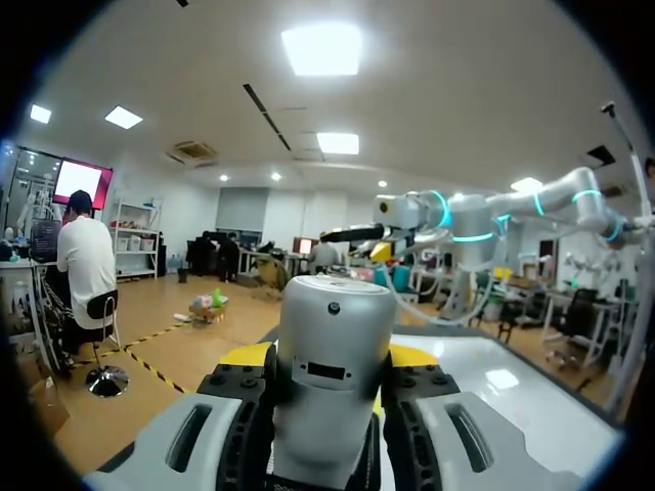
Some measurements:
[request] Checking: how far is point (x=350, y=199) from my camera right now (centimetres)?
[reply] 498 centimetres
[request] For point (x=478, y=276) and point (x=392, y=91), how much farther from the camera is the first (centimetres)?
[reply] 44 centimetres
[request] Could you figure out which of point (x=306, y=356) and point (x=484, y=327) is farther away?
[reply] point (x=484, y=327)
